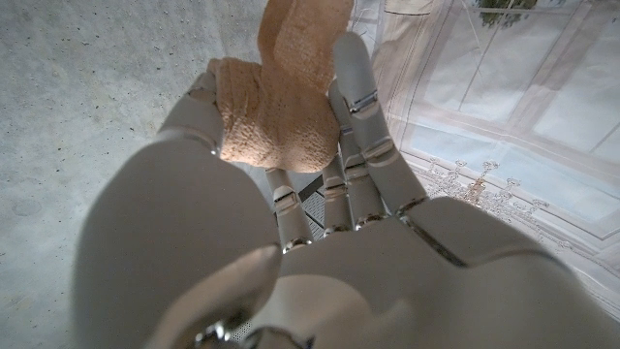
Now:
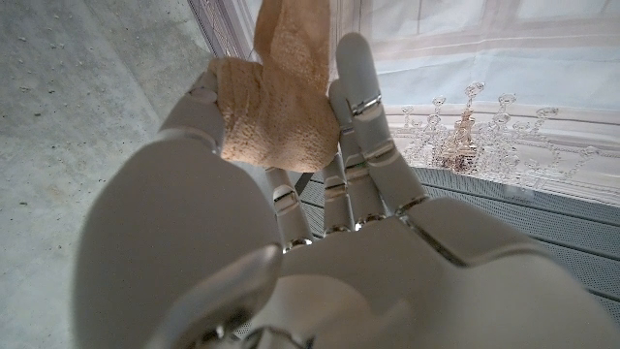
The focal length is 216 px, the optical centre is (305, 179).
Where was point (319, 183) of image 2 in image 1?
hidden
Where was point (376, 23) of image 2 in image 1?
[429, 90]
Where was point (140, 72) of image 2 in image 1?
[231, 51]
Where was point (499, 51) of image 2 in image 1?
[515, 147]
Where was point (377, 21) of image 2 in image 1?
[431, 89]
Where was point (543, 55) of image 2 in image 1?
[546, 163]
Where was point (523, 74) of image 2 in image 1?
[529, 169]
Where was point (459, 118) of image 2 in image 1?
[473, 182]
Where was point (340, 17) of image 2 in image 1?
[404, 73]
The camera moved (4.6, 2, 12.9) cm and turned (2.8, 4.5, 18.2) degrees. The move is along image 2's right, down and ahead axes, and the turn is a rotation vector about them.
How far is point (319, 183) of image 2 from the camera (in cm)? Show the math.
Same point in image 1: hidden, so can't triangulate
Depth ≈ 152.8 cm
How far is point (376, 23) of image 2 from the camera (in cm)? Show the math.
Same point in image 1: (429, 90)
Lens distortion: small, but non-square pixels can throw off triangulation
Depth ≈ 37.3 cm
